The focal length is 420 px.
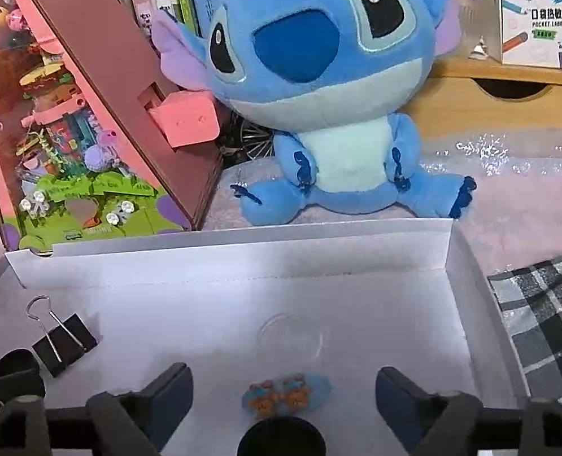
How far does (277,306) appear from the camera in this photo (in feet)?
0.711

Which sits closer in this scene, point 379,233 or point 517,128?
point 379,233

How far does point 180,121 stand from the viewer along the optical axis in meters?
0.282

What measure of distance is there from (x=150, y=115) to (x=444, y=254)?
0.695 feet

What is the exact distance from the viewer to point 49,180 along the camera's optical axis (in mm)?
288

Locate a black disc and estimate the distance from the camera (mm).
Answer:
(281,452), 140 mm

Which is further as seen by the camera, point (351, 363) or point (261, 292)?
point (261, 292)

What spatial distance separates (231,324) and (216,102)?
0.507 ft

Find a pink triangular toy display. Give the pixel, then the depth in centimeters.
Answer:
(79, 102), 26.0 centimeters

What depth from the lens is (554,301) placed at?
18.3 centimetres

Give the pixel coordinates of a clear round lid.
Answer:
(291,340)

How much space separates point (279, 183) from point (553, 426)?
0.235m

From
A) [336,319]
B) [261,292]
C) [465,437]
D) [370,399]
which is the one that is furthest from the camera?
[261,292]

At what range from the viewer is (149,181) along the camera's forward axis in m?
0.275

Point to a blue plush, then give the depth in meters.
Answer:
[332, 74], 0.217 meters

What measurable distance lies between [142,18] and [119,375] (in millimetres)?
295

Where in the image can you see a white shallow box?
[457, 271]

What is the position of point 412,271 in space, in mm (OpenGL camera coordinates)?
(72, -23, -223)

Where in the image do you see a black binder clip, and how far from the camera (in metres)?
(64, 342), 0.202 metres

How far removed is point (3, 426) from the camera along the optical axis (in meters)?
0.065

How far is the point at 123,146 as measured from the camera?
258 millimetres

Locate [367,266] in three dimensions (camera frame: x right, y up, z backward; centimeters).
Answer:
(4.8, -2.0, -22.7)

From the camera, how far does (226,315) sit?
21.6 cm
